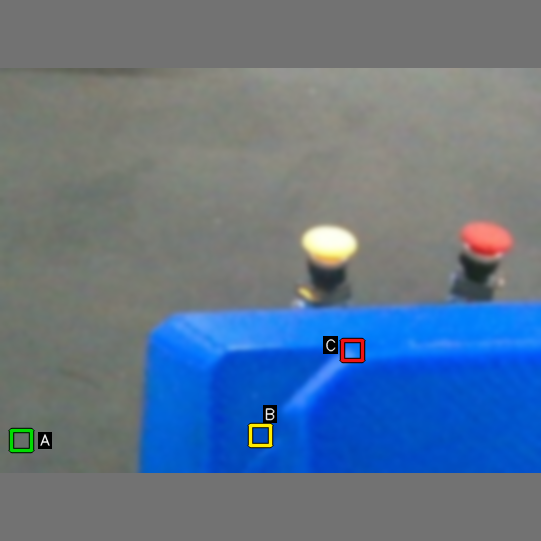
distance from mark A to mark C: 42 centimetres.
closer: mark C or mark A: Mark C.
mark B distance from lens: 6 centimetres.
